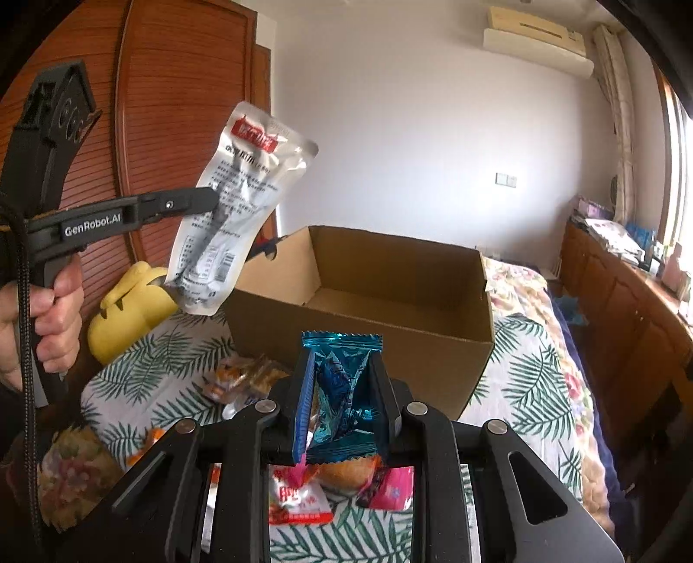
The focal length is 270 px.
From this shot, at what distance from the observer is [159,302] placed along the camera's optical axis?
0.64 m

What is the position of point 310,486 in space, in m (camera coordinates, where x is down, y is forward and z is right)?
(0.181, 0.193, -0.026)

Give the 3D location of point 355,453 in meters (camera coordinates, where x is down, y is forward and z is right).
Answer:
(0.066, 0.092, 0.006)

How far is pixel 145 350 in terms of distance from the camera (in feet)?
1.14

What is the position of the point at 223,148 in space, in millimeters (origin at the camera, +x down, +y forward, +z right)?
(-99, 159, -83)

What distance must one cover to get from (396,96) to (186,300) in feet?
6.74

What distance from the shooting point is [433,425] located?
2.63 inches

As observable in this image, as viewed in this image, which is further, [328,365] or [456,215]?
[456,215]

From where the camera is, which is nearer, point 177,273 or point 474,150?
point 177,273

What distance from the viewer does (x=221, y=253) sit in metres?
0.19

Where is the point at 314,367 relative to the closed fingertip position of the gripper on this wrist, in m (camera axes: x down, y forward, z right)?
(-0.003, -0.020, -0.012)

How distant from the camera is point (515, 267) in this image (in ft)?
3.82

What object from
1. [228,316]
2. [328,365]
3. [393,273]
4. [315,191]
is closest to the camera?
[328,365]

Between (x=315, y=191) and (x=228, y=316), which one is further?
(x=315, y=191)

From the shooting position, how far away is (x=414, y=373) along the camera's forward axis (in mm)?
237

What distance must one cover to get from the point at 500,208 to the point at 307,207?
162.6 centimetres

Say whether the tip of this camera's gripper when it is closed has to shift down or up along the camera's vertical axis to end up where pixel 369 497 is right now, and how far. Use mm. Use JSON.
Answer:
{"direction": "down", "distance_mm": 143}

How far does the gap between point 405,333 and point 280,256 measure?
25.4 cm

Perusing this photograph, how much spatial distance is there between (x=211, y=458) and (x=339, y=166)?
2.21 m

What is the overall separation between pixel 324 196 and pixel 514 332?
204.4 cm

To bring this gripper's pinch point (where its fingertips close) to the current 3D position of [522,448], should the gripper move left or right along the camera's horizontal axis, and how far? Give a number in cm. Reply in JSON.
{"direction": "right", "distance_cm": 4.9}

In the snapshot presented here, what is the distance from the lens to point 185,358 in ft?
1.12

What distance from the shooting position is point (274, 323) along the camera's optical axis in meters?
0.28

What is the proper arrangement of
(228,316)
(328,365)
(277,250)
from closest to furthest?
1. (328,365)
2. (228,316)
3. (277,250)

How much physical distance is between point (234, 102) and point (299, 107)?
3.665 feet

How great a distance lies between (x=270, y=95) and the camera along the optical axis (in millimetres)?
1797

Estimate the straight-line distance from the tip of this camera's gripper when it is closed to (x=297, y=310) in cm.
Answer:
13.1
